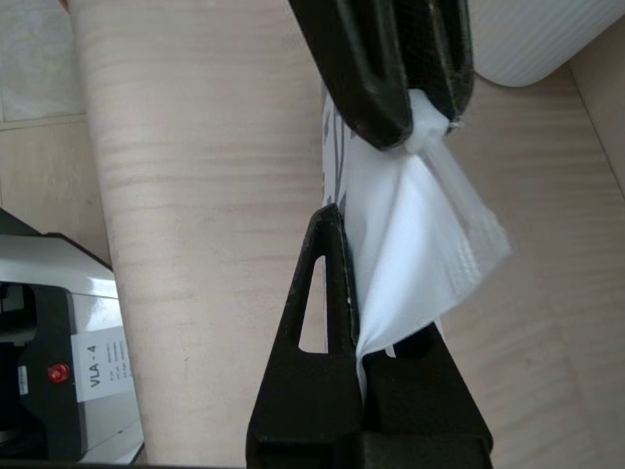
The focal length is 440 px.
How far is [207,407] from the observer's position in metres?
0.23

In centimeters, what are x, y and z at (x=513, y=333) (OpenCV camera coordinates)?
(12.5, 6.1, 27.5)

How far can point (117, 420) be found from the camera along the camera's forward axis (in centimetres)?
69.4

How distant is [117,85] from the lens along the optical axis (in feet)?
0.93

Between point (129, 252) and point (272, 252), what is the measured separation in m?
0.09

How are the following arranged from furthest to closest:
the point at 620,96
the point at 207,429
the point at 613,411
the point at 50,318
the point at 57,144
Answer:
the point at 57,144 > the point at 50,318 > the point at 620,96 > the point at 613,411 > the point at 207,429

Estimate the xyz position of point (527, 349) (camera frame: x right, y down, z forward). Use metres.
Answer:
(0.133, 0.071, 0.273)

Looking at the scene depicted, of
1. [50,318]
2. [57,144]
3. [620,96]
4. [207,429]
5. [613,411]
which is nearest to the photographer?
[207,429]

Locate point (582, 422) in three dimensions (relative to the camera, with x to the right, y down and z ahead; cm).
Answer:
(16.1, 11.2, 26.3)

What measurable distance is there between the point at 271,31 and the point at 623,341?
31.7cm

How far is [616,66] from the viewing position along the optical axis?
0.32 m

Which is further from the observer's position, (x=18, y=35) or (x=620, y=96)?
(x=18, y=35)

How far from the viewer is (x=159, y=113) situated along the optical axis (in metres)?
0.28

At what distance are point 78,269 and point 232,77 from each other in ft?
1.93

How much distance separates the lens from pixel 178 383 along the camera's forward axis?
0.24 m

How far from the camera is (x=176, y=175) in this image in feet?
0.89

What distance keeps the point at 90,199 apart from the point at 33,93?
33.5cm

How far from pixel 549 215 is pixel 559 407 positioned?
128 millimetres

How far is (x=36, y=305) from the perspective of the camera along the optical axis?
0.74 m

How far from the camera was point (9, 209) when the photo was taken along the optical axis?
1021mm

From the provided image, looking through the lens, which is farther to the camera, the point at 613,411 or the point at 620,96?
the point at 620,96

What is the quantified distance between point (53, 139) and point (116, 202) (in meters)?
1.00

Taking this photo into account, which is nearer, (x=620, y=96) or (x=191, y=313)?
(x=191, y=313)
